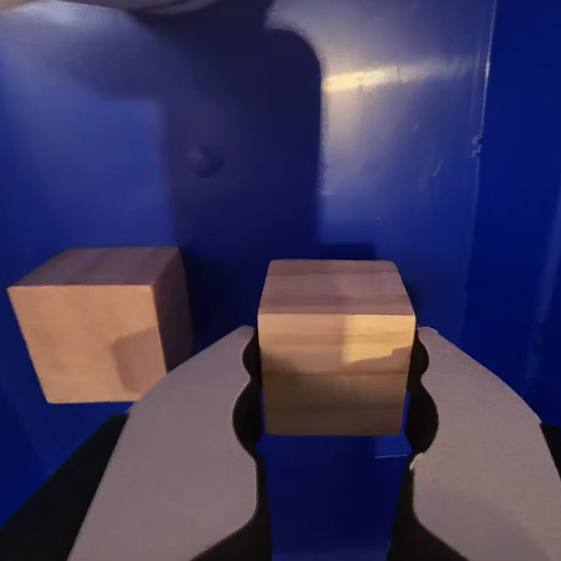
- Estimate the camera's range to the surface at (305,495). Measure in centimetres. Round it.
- 19 cm
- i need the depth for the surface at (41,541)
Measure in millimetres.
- 66 mm
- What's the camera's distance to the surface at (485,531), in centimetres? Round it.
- 6 cm
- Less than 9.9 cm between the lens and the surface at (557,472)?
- yes
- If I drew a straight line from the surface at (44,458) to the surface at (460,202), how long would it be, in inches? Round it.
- 8 in
